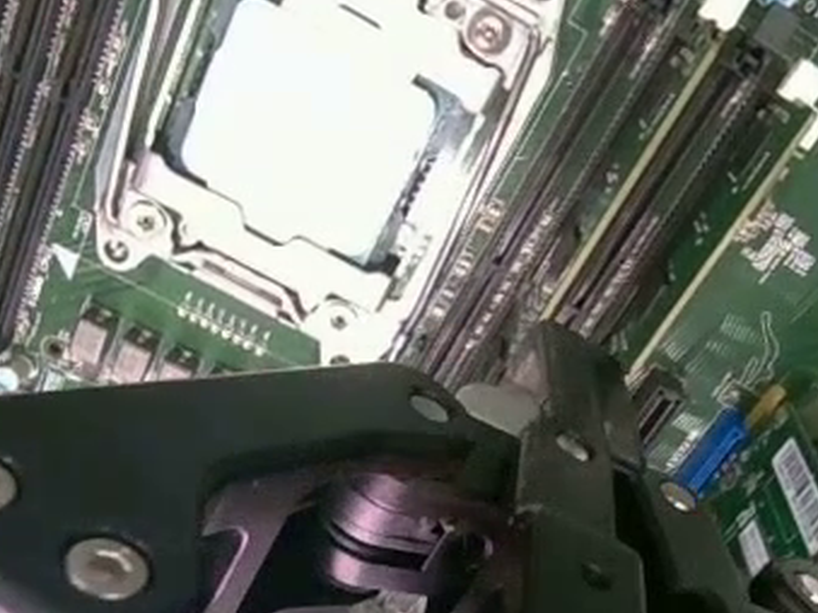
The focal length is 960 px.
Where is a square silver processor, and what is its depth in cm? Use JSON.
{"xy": [336, 95], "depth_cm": 18.9}
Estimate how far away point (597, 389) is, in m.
0.15
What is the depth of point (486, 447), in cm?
12.2
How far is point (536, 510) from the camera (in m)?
0.10
